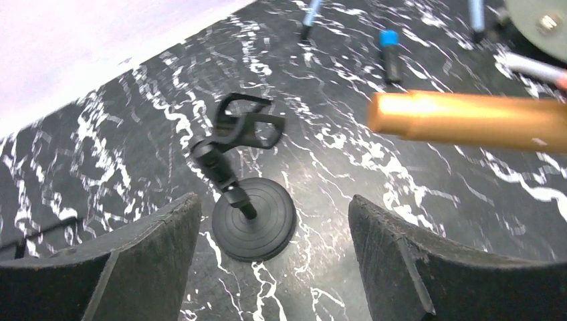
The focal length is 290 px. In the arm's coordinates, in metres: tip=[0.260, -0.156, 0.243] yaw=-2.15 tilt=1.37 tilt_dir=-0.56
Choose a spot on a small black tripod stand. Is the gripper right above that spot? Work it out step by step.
Small black tripod stand: at (255, 219)
Spot straight below the gripper: (298, 267)
Gap right in the picture: about -0.054 m
Gap up in the picture: about 0.058 m
Picture right, in the arm's axes = (cos(yaw), sin(yaw)) = (cos(-2.15), sin(-2.15)) = (-0.547, -0.837)
Picture up, in the arm's axes = (-sin(yaw), cos(yaw)) = (0.837, -0.547)
Move = gap right * picture right + gap up * picture up = -0.054 * (-0.547, -0.837) + 0.058 * (0.837, -0.547) = (0.078, 0.013) m
Target = tip + move = (0.260, -0.156) + (0.078, 0.013) = (0.338, -0.143) m
Distance to move = sqrt(0.078^2 + 0.013^2) = 0.079 m
Lined up (within 0.02 m)? 0.079 >= 0.02, so no
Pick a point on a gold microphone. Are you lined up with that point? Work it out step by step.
Gold microphone: at (520, 124)
Spot straight below the gripper: (298, 267)
Gap right in the picture: about 0.140 m
Gap up in the picture: about 0.041 m
Picture right, in the arm's axes = (cos(yaw), sin(yaw)) = (cos(-2.15), sin(-2.15)) = (-0.547, -0.837)
Picture up, in the arm's axes = (-sin(yaw), cos(yaw)) = (0.837, -0.547)
Move = gap right * picture right + gap up * picture up = 0.140 * (-0.547, -0.837) + 0.041 * (0.837, -0.547) = (-0.042, -0.140) m
Target = tip + move = (0.260, -0.156) + (-0.042, -0.140) = (0.218, -0.296) m
Distance to move = sqrt((-0.042)^2 + (-0.140)^2) = 0.146 m
Lined up (within 0.02 m)? 0.146 >= 0.02, so no
